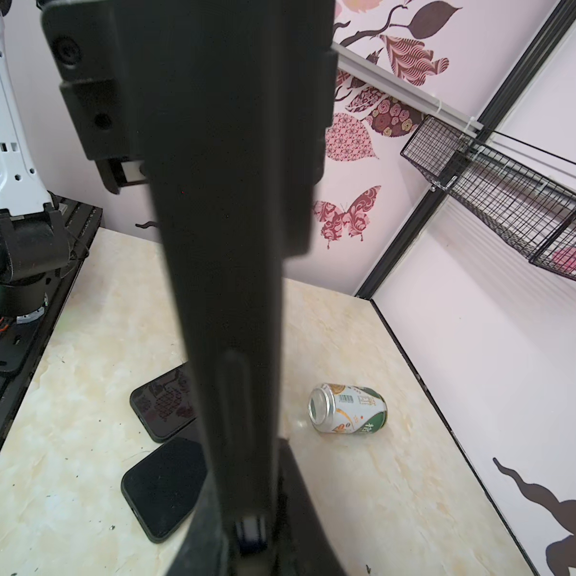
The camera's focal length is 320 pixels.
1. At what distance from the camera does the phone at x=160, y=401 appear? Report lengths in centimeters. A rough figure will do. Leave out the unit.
42
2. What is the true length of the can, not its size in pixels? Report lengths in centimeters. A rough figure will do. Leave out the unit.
12
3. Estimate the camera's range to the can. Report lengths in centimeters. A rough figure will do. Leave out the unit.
47
